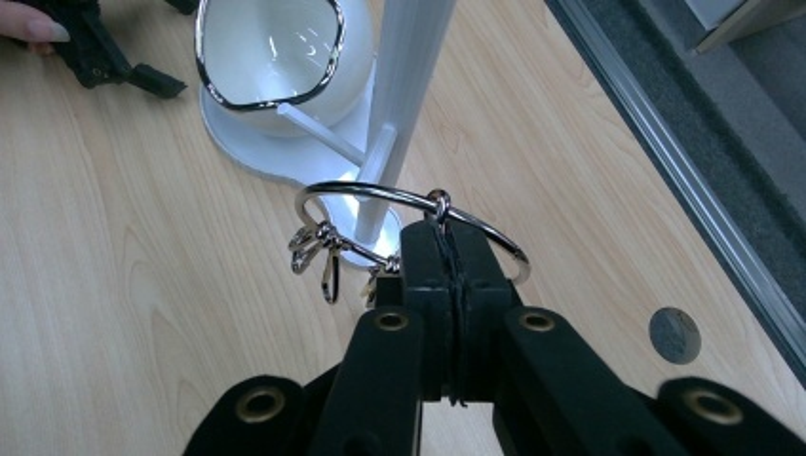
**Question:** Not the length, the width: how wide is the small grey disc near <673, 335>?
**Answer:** The small grey disc near <673, 335> is roughly 2.0 in across.

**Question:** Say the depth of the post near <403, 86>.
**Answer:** Along the camera's viewing axis, the post near <403, 86> is 5.5 in out.

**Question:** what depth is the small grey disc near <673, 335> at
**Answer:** The distance from the camera to the small grey disc near <673, 335> is 14.4 in.

